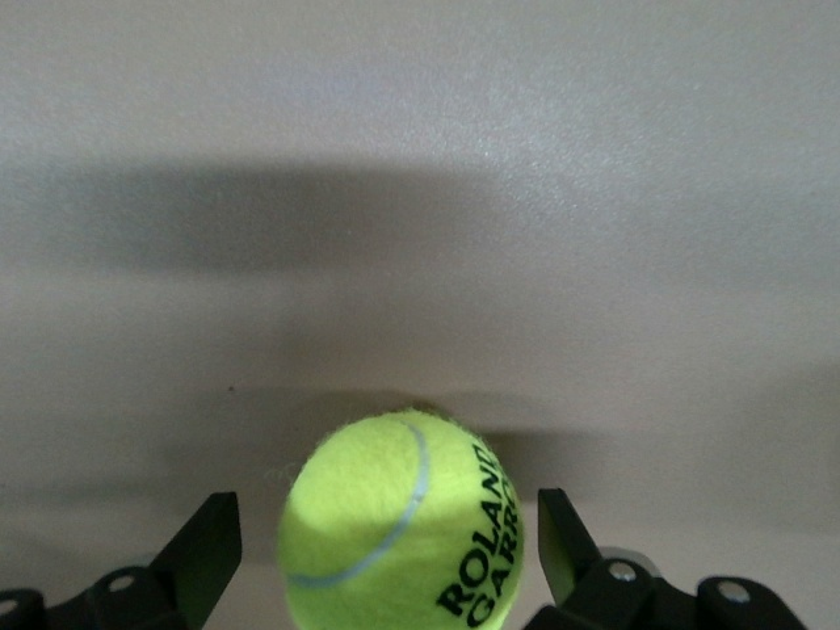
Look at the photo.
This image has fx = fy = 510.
**how far r the fingers from the fuzzy yellow-green tennis ball
[m]**
0.055

